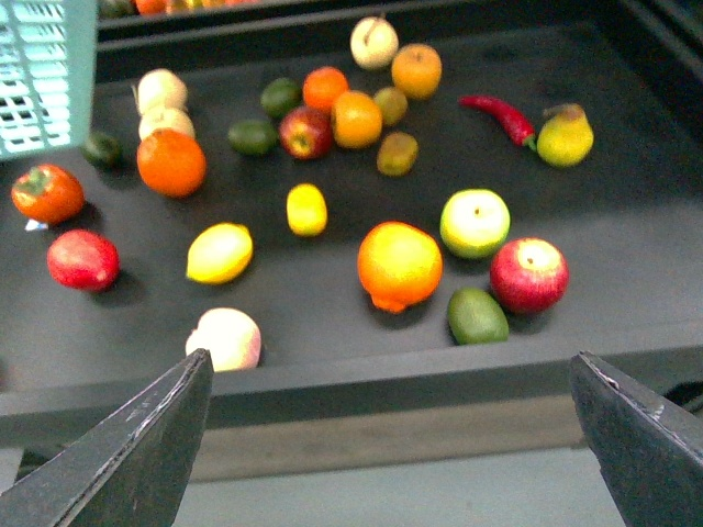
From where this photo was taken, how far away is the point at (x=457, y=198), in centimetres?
54.9 cm
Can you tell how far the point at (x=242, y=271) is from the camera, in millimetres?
583 mm
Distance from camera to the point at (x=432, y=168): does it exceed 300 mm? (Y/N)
Y
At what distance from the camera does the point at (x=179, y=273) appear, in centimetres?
59.2 cm
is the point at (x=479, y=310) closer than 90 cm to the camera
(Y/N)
Y
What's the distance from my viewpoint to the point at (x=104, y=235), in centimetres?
64.8 cm
